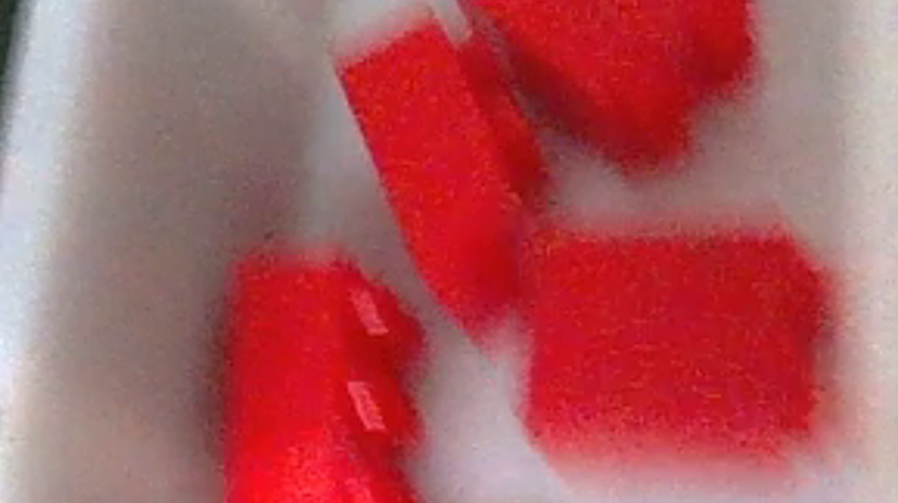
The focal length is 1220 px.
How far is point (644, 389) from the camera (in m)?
0.17
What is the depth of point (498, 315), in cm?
20.9
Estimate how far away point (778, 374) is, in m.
0.17
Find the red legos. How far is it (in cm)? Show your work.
Pixel: (318, 445)
Edge pixels: (222, 454), (408, 454)
Apparent size = 408 - 222 = 186 px
Physical size ~ 3.1 cm
Depth = focal length * physical size / apparent size = 1220 * 3.1 / 186 = 20.3 cm
